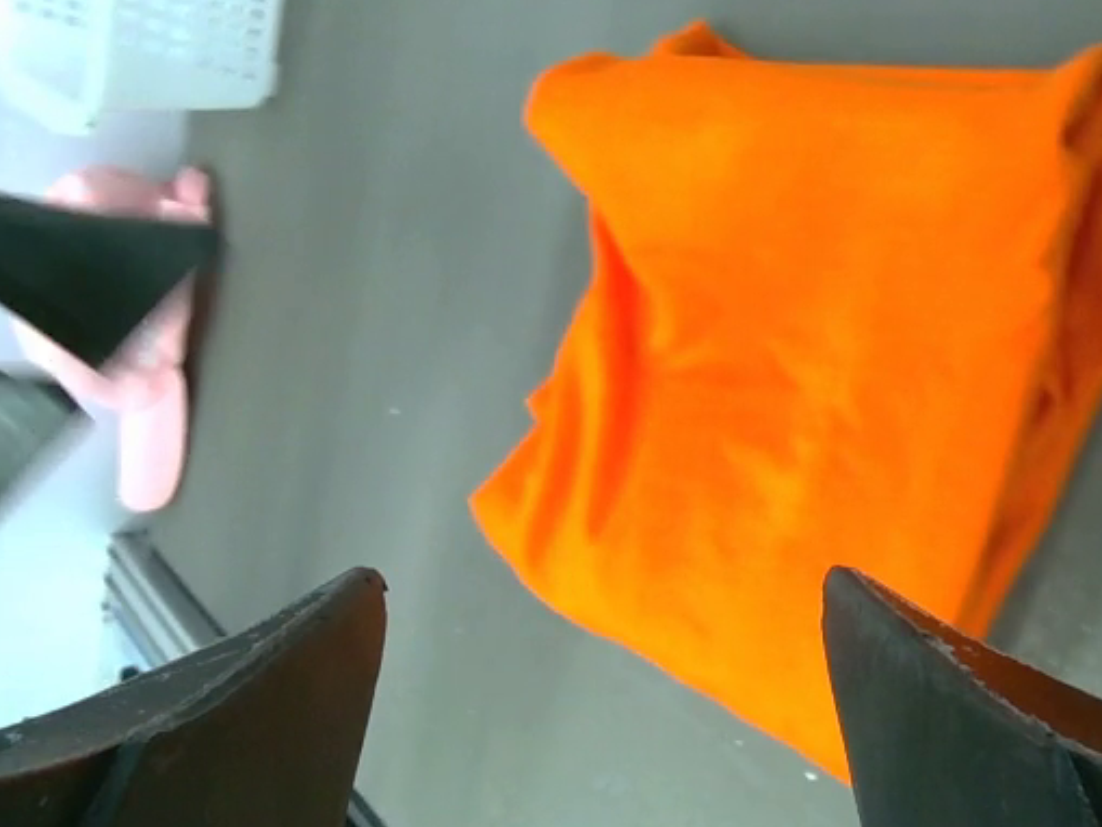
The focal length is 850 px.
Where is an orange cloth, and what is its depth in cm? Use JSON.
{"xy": [880, 280], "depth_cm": 22.6}
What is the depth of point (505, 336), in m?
0.381
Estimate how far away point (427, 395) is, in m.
0.423
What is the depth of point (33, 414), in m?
0.188
